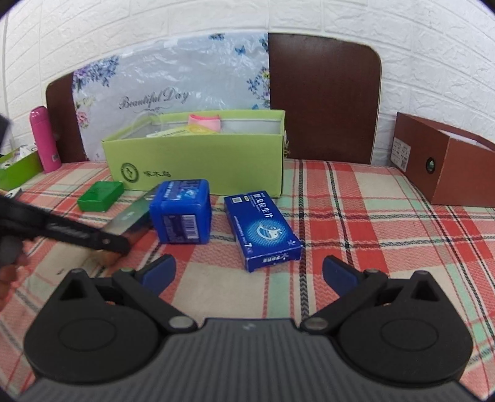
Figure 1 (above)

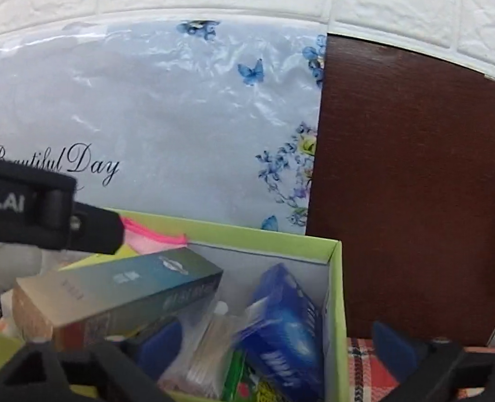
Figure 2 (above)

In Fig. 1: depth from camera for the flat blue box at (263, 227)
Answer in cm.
23.3cm.

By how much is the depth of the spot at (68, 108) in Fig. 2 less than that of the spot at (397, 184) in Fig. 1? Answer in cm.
5.9cm.

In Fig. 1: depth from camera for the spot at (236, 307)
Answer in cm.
17.5cm.

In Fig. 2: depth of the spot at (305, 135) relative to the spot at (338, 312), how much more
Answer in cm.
6.7cm.

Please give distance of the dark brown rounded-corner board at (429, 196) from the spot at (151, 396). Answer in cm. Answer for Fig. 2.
23.8cm.

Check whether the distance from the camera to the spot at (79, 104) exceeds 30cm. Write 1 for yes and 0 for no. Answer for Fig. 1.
1

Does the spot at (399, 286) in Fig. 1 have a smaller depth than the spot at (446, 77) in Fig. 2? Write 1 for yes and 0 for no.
1

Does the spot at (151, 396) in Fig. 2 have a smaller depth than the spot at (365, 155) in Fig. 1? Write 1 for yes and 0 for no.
1

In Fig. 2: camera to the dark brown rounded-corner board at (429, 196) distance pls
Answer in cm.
23.5cm.

